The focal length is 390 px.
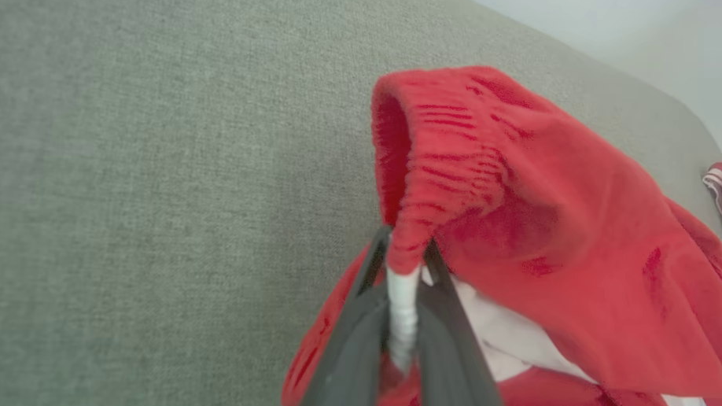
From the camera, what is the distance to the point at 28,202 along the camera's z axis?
0.120 metres

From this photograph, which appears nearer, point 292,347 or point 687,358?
point 292,347

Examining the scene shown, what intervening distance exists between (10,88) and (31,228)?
0.166 ft

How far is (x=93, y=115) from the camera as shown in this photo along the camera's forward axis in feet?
0.456

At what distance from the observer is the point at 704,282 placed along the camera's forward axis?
183 millimetres

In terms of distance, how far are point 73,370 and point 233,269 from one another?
51 mm

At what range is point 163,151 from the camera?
0.470 ft

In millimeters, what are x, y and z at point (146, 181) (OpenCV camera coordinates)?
(-73, -7, 136)

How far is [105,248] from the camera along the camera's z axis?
4.84 inches

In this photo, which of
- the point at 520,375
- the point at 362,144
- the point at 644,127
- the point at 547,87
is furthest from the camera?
the point at 644,127

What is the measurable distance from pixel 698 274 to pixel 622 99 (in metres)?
0.238

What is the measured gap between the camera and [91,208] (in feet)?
0.414

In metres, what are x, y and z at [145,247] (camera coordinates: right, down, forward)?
(-0.069, 0.014, 0.128)

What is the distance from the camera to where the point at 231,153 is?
0.504 ft

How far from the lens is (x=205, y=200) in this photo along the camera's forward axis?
0.465 feet

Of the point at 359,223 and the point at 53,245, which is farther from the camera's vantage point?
the point at 359,223

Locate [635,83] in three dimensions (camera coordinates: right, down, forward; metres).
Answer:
(0.301, -0.132, 0.397)

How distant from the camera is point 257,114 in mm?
166

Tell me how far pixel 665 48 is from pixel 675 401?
636 mm

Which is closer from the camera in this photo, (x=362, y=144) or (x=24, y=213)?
(x=24, y=213)

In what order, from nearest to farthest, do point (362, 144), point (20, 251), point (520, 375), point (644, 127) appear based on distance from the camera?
point (20, 251) < point (520, 375) < point (362, 144) < point (644, 127)

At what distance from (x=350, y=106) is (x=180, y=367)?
0.433ft

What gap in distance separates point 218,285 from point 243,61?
0.100 m
